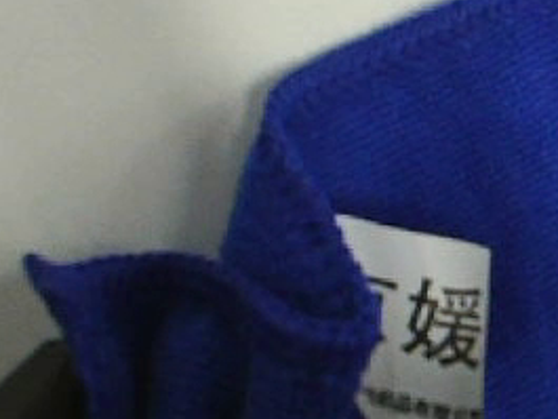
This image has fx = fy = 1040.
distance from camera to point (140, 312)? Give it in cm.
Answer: Roughly 12cm.
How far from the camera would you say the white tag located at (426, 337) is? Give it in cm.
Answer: About 13cm.
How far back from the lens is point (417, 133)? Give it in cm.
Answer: Around 13cm.
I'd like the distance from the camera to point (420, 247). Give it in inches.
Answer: It's about 5in away.
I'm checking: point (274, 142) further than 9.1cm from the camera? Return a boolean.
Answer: true
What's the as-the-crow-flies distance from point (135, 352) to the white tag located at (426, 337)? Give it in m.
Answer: approx 0.04m
